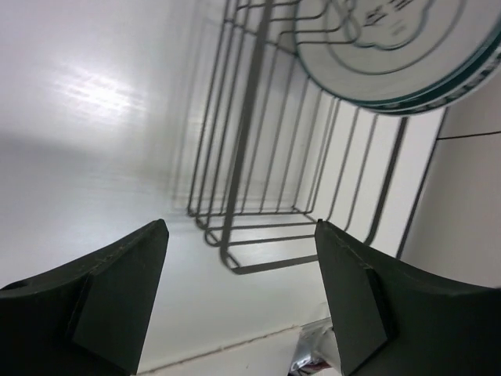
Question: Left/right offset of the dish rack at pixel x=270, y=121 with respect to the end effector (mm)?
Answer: right: 30 mm

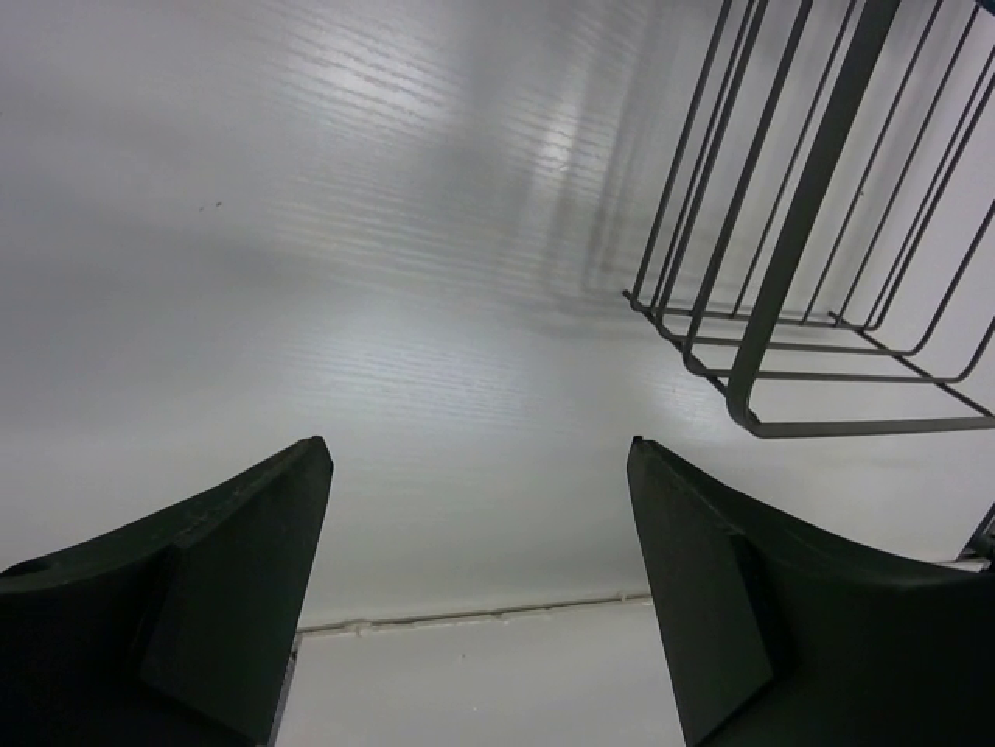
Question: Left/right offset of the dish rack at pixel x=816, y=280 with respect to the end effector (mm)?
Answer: right: 203 mm

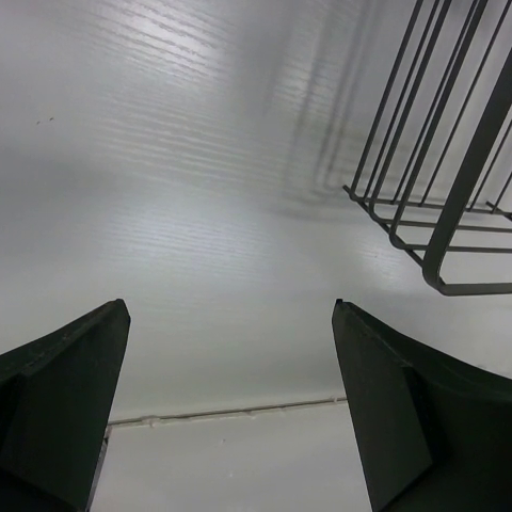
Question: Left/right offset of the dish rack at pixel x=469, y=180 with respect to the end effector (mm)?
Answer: right: 105 mm

